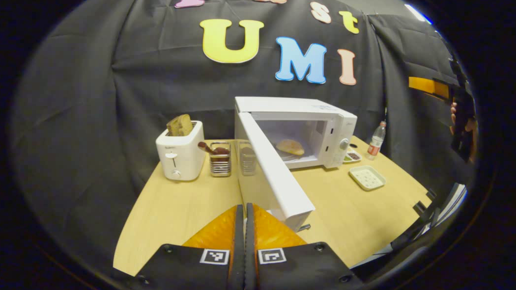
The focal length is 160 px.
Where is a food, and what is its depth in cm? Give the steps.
Pixel: (290, 146)
Edge pixels: (277, 143), (304, 150)
Size in the image = sqrt((304 - 277)^2 + (150 - 143)^2) = 28 px
True size: about 11.6 cm
Depth = focal length * true size / size in the image = 160 * 11.6 / 28 = 66.3 cm
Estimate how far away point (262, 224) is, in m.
0.100
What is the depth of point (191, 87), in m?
0.709
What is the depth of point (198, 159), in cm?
52.2
